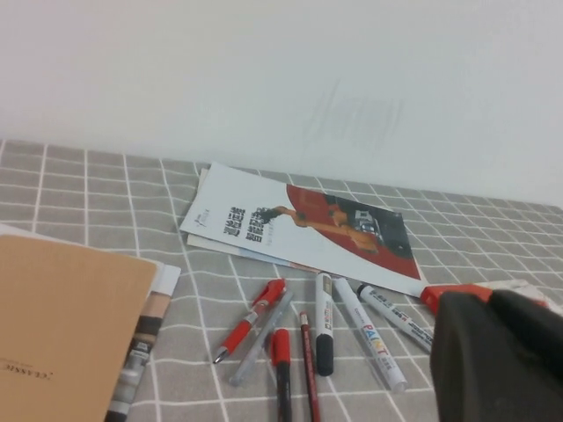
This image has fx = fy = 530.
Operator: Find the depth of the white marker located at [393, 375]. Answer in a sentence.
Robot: Judging by eye, the white marker located at [393, 375] is 17.8 inches from the camera.
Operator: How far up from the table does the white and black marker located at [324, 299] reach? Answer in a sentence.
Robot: As it sits, the white and black marker located at [324, 299] is 0.6 inches tall.
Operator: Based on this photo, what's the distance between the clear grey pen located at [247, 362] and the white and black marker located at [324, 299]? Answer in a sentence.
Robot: The segment joining the clear grey pen located at [247, 362] and the white and black marker located at [324, 299] has a length of 4.8 inches.
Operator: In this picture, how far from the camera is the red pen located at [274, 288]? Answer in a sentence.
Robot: The red pen located at [274, 288] appears at a camera distance of 20.6 inches.
